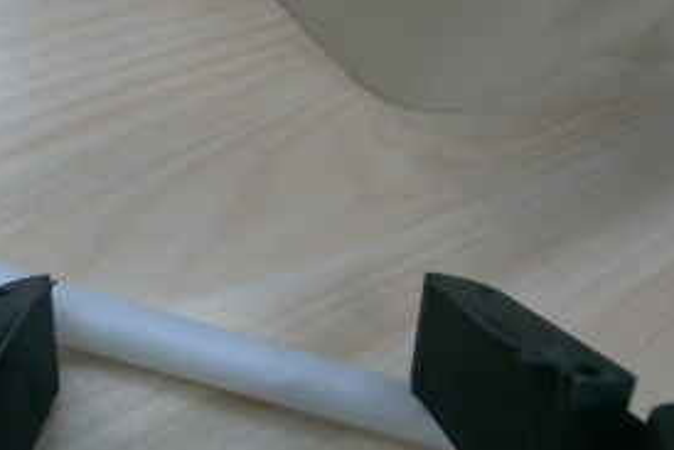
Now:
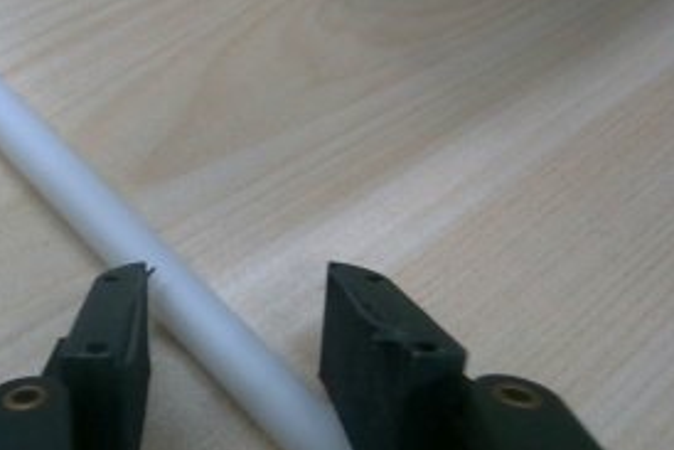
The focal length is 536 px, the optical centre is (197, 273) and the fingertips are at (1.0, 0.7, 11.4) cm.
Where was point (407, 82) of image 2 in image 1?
[458, 212]
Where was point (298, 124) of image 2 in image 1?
[346, 246]
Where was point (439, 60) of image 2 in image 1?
[491, 192]
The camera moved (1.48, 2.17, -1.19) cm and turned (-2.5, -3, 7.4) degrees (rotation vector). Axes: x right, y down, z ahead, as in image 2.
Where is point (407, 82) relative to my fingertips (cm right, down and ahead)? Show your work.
In image 1: (458, 212)
Lens distortion: small
Corrected for the turn = (458, 212) rotated by (2.5, 3, -7.4) degrees = (484, 150)
Shift in x = 484 - 407 = 77 px
Pixels from centre = 484 - 197 = 287 px
Depth = (focal length * move right - pixels from centre * move ahead) / shift = (536 * 1.48 - 287 * (-1.19)) / 77 = (793.28 - (-341.53)) / 77 = 1134.81 / 77 = 14.7 cm
Right of the camera = (x - centre x) * depth / focal length = (407 - 197) * 14.7 / 536 = 5.8 cm
Down from the camera = (y - centre y) * depth / focal length = (82 - 273) * 14.7 / 536 = -5.2 cm
Offset = (right, down, depth) - fingertips = (5.8, -5.2, 14.7) - (1.0, 0.7, 11.4) = (4.8, -5.9, 3.3) cm
Between the fingers? no
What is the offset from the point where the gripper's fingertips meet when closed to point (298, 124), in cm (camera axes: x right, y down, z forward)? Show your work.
In image 1: (346, 246)
Lens distortion: small
Corrected for the turn = (346, 246) rotated by (2.5, 3, -7.4) degrees = (371, 201)
Shift in y = 201 - 124 = 77 px
Pixels from centre = 201 - 273 = -72 px
Depth = (focal length * move down - pixels from centre * move ahead) / shift = (536 * 2.17 - (-72) * (-1.19)) / 77 = (1163.12 - 85.68) / 77 = 1077.44 / 77 = 14.0 cm
Right of the camera = (x - centre x) * depth / focal length = (298 - 197) * 14.0 / 536 = 2.6 cm
Down from the camera = (y - centre y) * depth / focal length = (124 - 273) * 14.0 / 536 = -3.9 cm
Offset = (right, down, depth) - fingertips = (2.6, -3.9, 14.0) - (1.0, 0.7, 11.4) = (1.6, -4.6, 2.6) cm
Between the fingers? no
